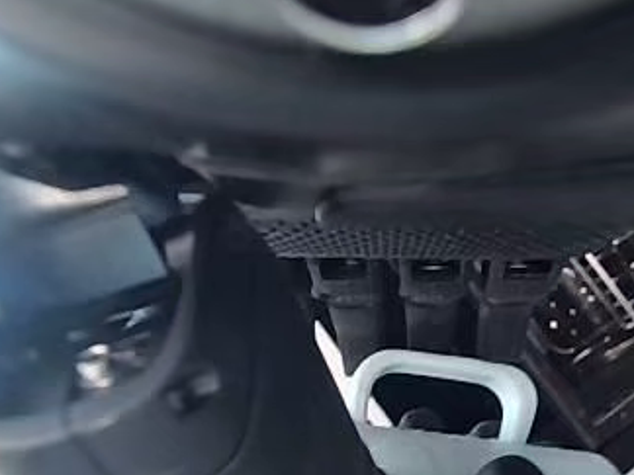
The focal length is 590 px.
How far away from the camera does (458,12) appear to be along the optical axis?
0.044 m

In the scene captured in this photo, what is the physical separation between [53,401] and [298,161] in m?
0.029

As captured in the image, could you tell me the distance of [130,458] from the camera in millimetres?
52

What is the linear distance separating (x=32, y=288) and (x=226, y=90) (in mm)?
25

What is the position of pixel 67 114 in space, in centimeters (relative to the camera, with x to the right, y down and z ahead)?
(-1.9, -0.9, 5.2)

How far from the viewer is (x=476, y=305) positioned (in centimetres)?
13.8

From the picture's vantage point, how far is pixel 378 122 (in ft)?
0.164

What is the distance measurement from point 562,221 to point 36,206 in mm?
52

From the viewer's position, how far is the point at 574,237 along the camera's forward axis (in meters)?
0.070

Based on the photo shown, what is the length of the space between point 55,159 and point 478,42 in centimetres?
3.6

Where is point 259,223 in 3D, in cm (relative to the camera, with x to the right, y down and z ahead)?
(-0.6, -0.1, 7.1)

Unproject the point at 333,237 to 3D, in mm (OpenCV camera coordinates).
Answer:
(2, 0, 79)

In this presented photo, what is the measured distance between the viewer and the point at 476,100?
0.048 meters

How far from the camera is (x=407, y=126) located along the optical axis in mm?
50

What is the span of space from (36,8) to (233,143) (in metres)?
0.015

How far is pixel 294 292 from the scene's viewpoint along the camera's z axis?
6.7cm

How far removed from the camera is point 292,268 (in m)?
0.132

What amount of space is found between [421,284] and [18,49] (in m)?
0.097
